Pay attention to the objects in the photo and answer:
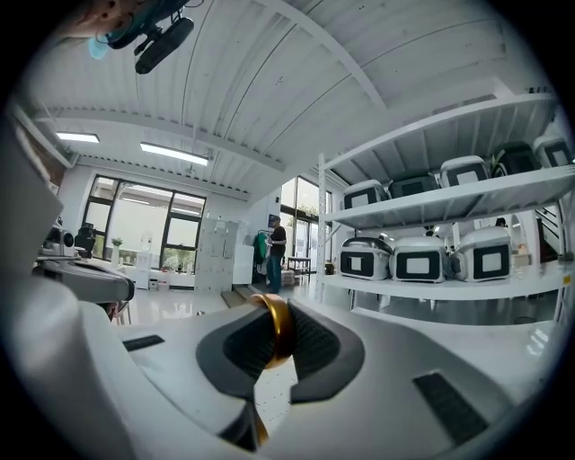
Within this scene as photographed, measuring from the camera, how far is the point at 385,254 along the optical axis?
0.683 m

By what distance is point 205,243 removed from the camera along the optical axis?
2.809 meters

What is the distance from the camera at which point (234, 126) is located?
1.609 meters

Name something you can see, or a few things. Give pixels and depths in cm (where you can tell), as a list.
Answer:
- person (276, 257): 274.3 cm
- gold wire (282, 325)

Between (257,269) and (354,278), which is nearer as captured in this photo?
(354,278)

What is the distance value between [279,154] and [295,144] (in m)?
0.368

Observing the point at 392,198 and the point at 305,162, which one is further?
the point at 305,162

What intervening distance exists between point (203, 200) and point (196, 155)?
70.11 inches

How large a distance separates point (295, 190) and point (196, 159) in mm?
3433

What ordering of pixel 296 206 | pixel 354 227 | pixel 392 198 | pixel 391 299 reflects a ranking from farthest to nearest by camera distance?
1. pixel 296 206
2. pixel 391 299
3. pixel 354 227
4. pixel 392 198

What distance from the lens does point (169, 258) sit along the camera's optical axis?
2.663m

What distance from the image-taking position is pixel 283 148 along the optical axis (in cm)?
207.9

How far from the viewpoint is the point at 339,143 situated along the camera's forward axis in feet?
5.363

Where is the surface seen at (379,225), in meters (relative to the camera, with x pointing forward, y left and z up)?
(1.034, -0.789, 0.020)

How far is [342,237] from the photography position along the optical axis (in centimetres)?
503.3

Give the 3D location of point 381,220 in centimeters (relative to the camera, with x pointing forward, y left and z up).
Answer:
(88.2, -69.0, 5.7)

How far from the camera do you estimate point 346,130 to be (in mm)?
1516

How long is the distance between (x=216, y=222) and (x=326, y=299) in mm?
2980
